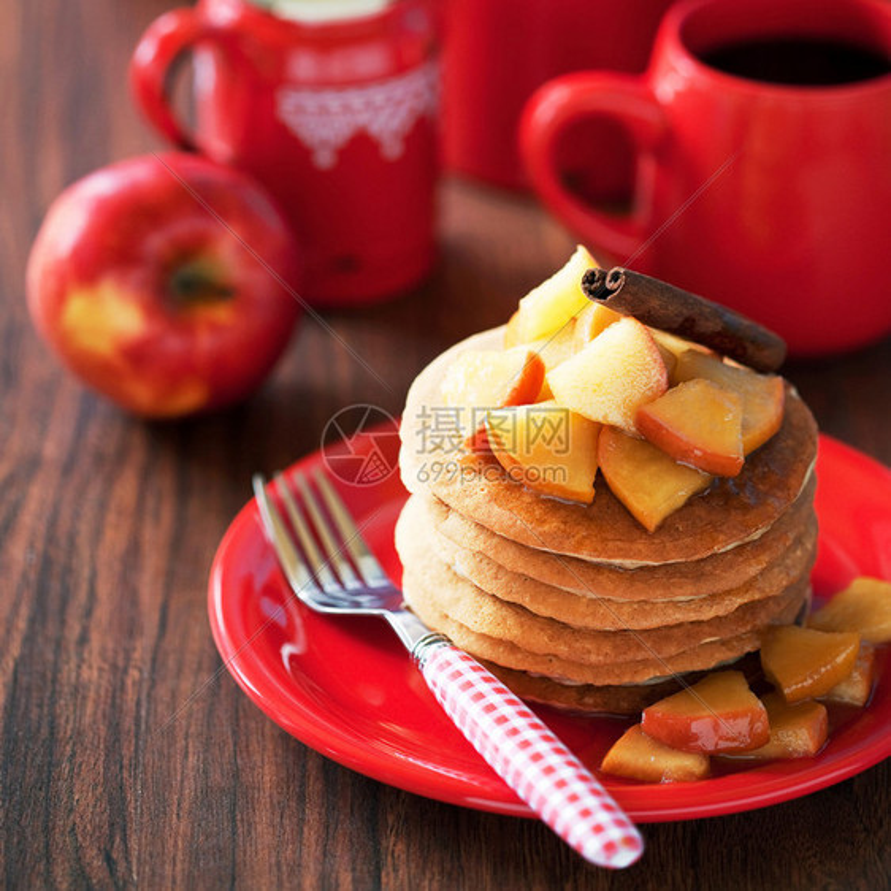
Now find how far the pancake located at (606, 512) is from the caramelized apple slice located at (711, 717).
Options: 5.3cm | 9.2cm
5.3cm
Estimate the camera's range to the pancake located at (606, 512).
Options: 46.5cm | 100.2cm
46.5cm
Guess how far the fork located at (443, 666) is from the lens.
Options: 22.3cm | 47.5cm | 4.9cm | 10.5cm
47.5cm
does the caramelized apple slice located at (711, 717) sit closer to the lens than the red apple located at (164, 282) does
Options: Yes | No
Yes
